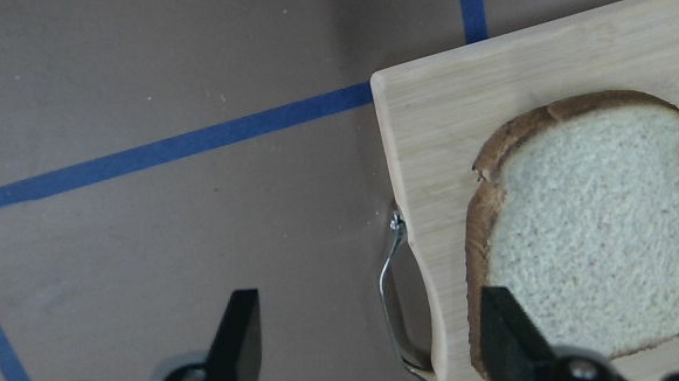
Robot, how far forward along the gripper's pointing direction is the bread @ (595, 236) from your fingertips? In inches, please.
3.2 inches

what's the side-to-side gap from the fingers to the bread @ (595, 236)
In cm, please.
right: 10.7 centimeters

